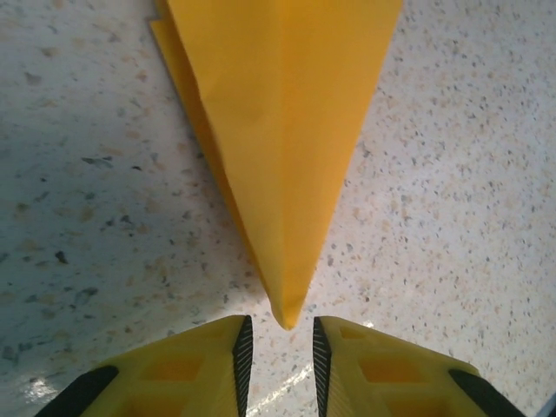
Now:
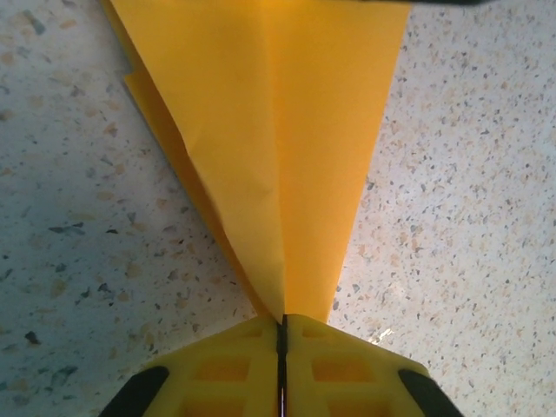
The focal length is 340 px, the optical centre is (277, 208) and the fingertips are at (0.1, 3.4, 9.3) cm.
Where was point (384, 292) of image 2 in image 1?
[375, 255]
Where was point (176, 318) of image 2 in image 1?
[188, 255]
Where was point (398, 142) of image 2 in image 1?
[393, 117]
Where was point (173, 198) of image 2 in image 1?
[191, 144]
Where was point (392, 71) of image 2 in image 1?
[388, 41]
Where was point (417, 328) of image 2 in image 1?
[403, 293]
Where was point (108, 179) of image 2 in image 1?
[136, 120]
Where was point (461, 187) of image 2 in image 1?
[448, 165]
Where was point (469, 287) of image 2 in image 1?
[452, 261]
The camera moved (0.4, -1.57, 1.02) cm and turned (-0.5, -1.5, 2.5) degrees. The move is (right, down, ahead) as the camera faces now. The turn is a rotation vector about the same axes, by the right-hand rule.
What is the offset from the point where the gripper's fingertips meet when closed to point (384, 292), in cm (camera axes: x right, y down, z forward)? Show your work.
Match in image 1: (375, 255)
Lens distortion: small
Without the rotation = (375, 255) rotated by (0.5, 1.5, -2.5) degrees = (387, 248)
Parallax in y = 248 - 292 = -44 px
Pixels from centre = 248 - 208 = 40 px
Depth = (focal length * move down - pixels from centre * move ahead) / parallax = (340 * (-1.57) - 40 * 1.02) / (-44) = (-533.8 - 40.8) / (-44) = -574.6 / (-44) = 13.1 cm
Right of the camera = (x - centre x) * depth / focal length = (384 - 277) * 13.1 / 340 = 4.1 cm
Down from the camera = (y - centre y) * depth / focal length = (292 - 208) * 13.1 / 340 = 3.2 cm
From the fingertips = (right, down, depth) - fingertips = (4.1, 3.2, 13.1) - (0.1, 3.4, 9.3) = (4.0, -0.2, 3.8) cm
Between the fingers? no
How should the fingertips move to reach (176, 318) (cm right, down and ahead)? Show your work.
Match in image 1: (188, 255)
Lens distortion: small
Without the rotation = (188, 255) rotated by (0.5, 1.5, -2.5) degrees = (200, 255)
Parallax in y = 255 - 318 = -63 px
Pixels from centre = 255 - 208 = 47 px
Depth = (focal length * move down - pixels from centre * move ahead) / parallax = (340 * (-1.57) - 47 * 1.02) / (-63) = (-533.8 - 47.94) / (-63) = -581.74 / (-63) = 9.2 cm
Right of the camera = (x - centre x) * depth / focal length = (176 - 277) * 9.2 / 340 = -2.7 cm
Down from the camera = (y - centre y) * depth / focal length = (318 - 208) * 9.2 / 340 = 3.0 cm
From the fingertips = (right, down, depth) - fingertips = (-2.7, 3.0, 9.2) - (0.1, 3.4, 9.3) = (-2.8, -0.4, -0.1) cm
Between the fingers? maybe
